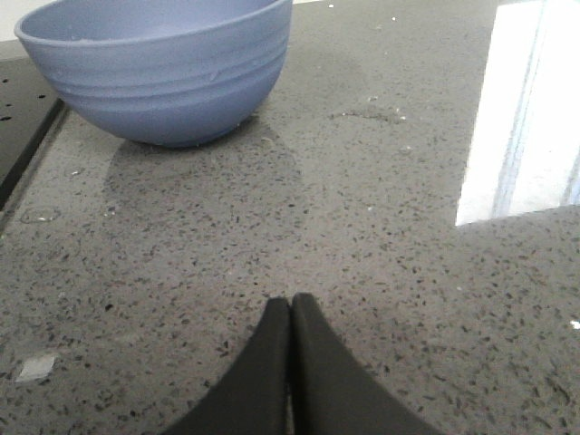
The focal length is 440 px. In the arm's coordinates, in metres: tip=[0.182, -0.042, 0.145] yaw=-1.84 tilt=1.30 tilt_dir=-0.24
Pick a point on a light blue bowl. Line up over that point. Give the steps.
Light blue bowl: at (162, 64)
Where the gripper would land: (306, 394)
Offset right in the picture ≈ -0.053 m
Offset up in the picture ≈ 0.122 m
Picture right, in the arm's axes = (cos(yaw), sin(yaw)) = (cos(-1.84), sin(-1.84)) = (-0.266, -0.964)
Picture up, in the arm's axes = (-sin(yaw), cos(yaw)) = (0.964, -0.266)
Move = offset right * picture right + offset up * picture up = -0.053 * (-0.266, -0.964) + 0.122 * (0.964, -0.266) = (0.132, 0.019) m
New position = tip + move = (0.182, -0.042) + (0.132, 0.019) = (0.314, -0.023) m
Distance to move = sqrt(0.132^2 + 0.019^2) = 0.133 m
Already lined up (within 0.02 m)? 0.133 >= 0.02, so no
